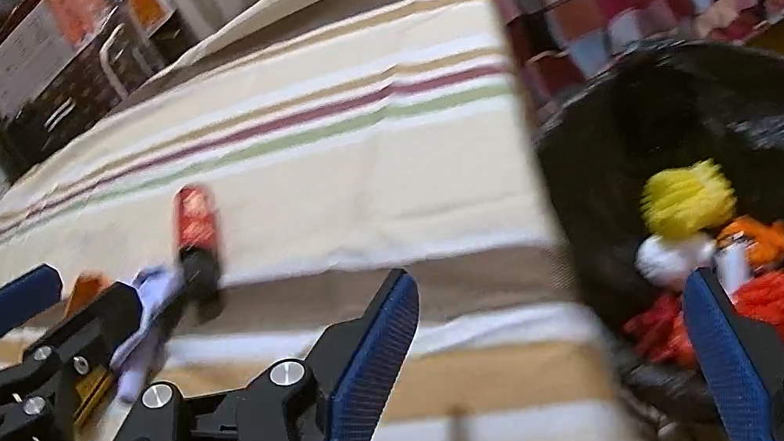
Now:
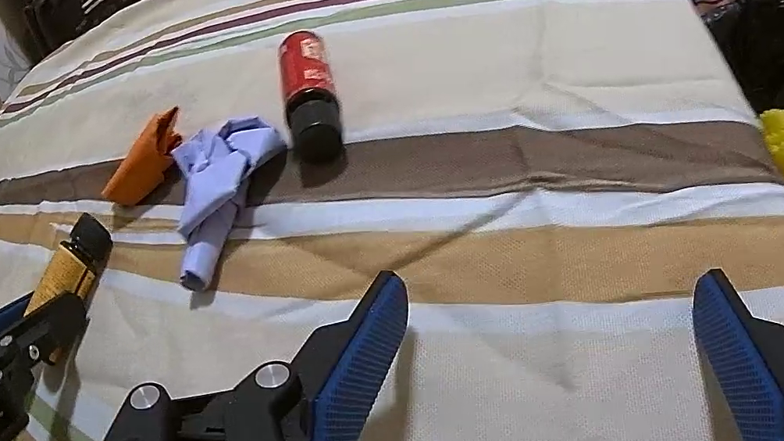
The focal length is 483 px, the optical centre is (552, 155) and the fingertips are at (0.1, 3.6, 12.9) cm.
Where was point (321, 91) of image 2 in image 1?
[197, 246]
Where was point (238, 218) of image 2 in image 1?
[157, 349]
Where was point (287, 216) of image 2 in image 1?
[187, 348]
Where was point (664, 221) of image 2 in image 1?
[436, 352]
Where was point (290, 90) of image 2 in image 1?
[179, 243]
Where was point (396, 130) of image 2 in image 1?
[255, 273]
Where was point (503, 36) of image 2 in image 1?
[343, 171]
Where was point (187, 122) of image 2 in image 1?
[121, 263]
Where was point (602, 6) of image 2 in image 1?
[428, 129]
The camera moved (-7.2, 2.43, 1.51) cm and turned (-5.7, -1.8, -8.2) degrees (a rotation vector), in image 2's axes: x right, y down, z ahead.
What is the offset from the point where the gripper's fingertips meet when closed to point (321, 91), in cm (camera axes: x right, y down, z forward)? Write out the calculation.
Same point in image 1: (197, 246)
Lens distortion: too large to triangulate
Depth ≈ 16.7 cm
Right of the camera ≈ -8.8 cm
Down from the camera ≈ -2.5 cm
From the fingertips = (right, down, depth) - fingertips = (-8.8, -2.5, 16.7) - (0.1, 3.6, 12.9) = (-8.9, -6.1, 3.8) cm
If I closed now, would that point be between the fingertips? no
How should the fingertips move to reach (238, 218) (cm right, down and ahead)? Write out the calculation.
Same point in image 1: (157, 349)
Lens distortion: too large to triangulate
Depth ≈ 15.2 cm
Right of the camera ≈ -11.8 cm
Down from the camera ≈ 2.3 cm
From the fingertips = (right, down, depth) - fingertips = (-11.8, 2.3, 15.2) - (0.1, 3.6, 12.9) = (-11.9, -1.3, 2.3) cm
If I closed now, would that point be between the fingertips? no
